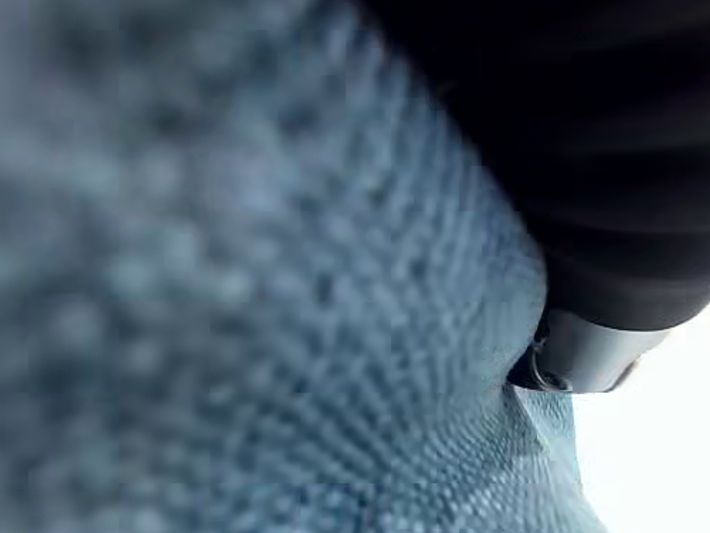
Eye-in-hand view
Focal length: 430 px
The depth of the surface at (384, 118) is 0.04 m.
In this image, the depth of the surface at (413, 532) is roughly 0.04 m.
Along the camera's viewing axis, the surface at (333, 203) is 0.04 m out.
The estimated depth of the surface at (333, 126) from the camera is 0.04 m.
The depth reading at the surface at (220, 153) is 0.04 m.
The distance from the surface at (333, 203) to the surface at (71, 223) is 0.02 m.
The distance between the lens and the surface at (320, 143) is 0.04 m.
